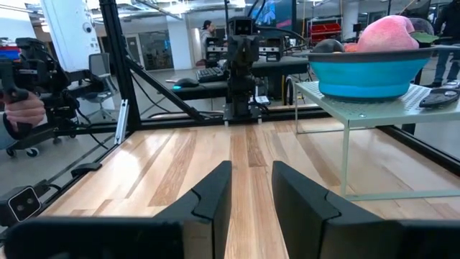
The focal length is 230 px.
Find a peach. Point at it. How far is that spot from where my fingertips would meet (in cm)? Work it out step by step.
Where the fingertips would meet: pixel (254, 171), depth ≈ 10.9 cm
Peach: pixel (389, 32), depth ≈ 32.1 cm
Ahead = object depth − fingertip depth = 32.1 − 10.9 = 21.2 cm
Right of the fingertips ≈ 20.8 cm
Down from the fingertips ≈ -15.6 cm
Total distance = √(ahead² + right² + down²) = √(21.2² + 20.8² + (-15.6)²) = 33.5 cm
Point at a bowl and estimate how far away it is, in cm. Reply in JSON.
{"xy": [374, 72], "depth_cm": 35.0}
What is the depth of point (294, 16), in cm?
94.3
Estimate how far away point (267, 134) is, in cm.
65.3
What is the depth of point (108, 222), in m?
0.04
